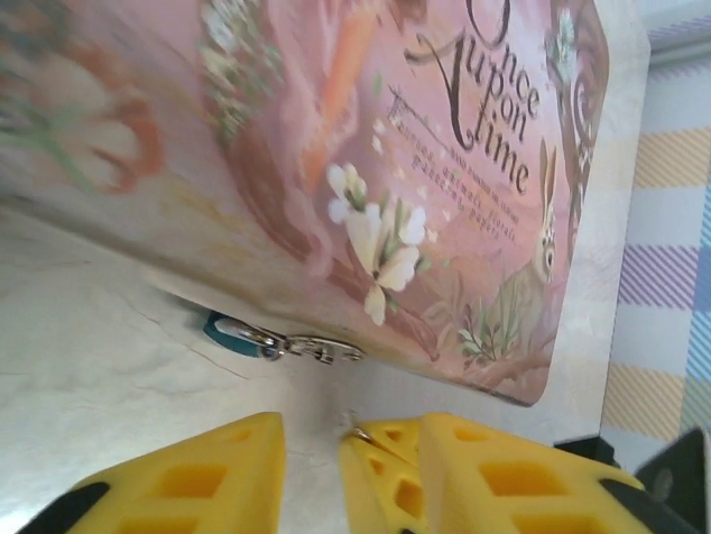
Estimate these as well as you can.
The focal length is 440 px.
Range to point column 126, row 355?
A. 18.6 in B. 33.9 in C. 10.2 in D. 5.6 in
D.
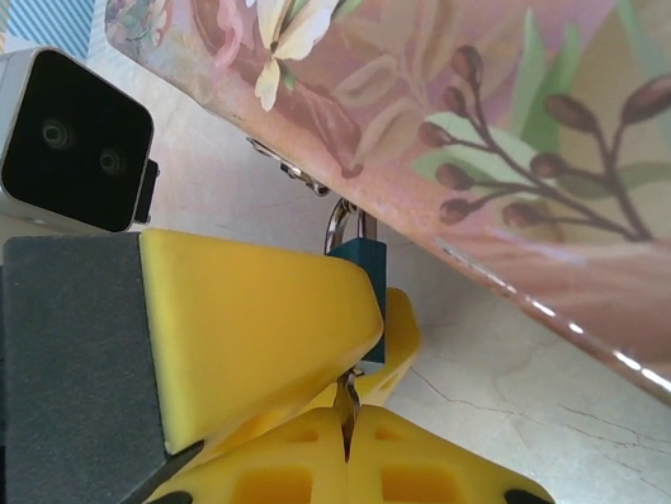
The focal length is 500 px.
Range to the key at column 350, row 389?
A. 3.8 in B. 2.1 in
A.
